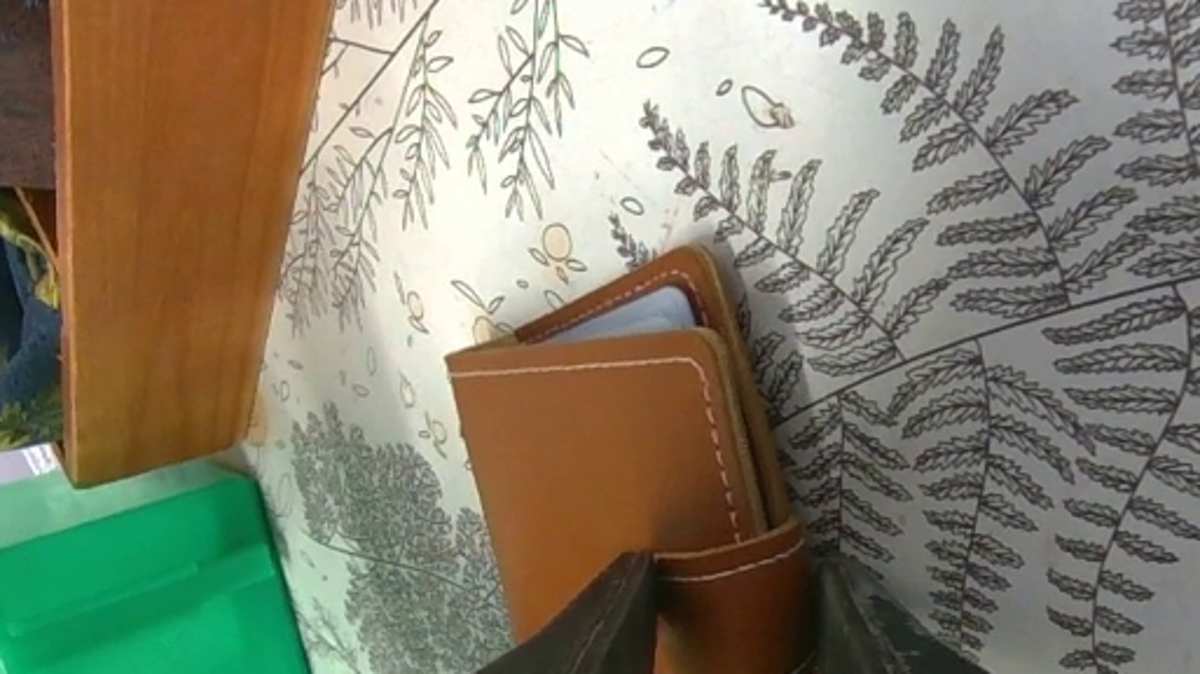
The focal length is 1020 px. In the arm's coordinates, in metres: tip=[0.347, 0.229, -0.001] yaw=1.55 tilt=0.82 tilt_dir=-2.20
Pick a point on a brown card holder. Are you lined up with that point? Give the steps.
Brown card holder: pixel (614, 424)
Going straight down, the gripper lands at: (738, 578)
Error right in the image ≈ -0.022 m
Error up in the image ≈ 0.020 m
Image right, in the arm's axes = (cos(yaw), sin(yaw)) = (cos(1.55), sin(1.55)) = (0.021, 1.000)
Image up, in the arm's axes = (-sin(yaw), cos(yaw)) = (-1.000, 0.021)
Move = error right × image right + error up × image up = -0.022 × (0.021, 1.000) + 0.020 × (-1.000, 0.021) = (-0.020, -0.022) m
Target = tip + move = (0.347, 0.229) + (-0.020, -0.022) = (0.327, 0.207) m
Length of the move = √((-0.020)² + (-0.022)²) = 0.030 m
Lined up (within 0.02 m)? 0.030 ≥ 0.02, so no
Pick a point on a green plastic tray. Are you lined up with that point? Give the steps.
Green plastic tray: pixel (111, 588)
Going straight down, the gripper lands at: (738, 578)
Error right in the image ≈ -0.212 m
Error up in the image ≈ -0.075 m
Image right, in the arm's axes = (cos(yaw), sin(yaw)) = (cos(1.55), sin(1.55)) = (0.021, 1.000)
Image up, in the arm's axes = (-sin(yaw), cos(yaw)) = (-1.000, 0.021)
Move = error right × image right + error up × image up = -0.212 × (0.021, 1.000) + (-0.075) × (-1.000, 0.021) = (0.071, -0.214) m
Target = tip + move = (0.347, 0.229) + (0.071, -0.214) = (0.418, 0.015) m
Length of the move = √(0.071² + (-0.214)²) = 0.225 m
Lined up (within 0.02 m)? 0.225 ≥ 0.02, so no
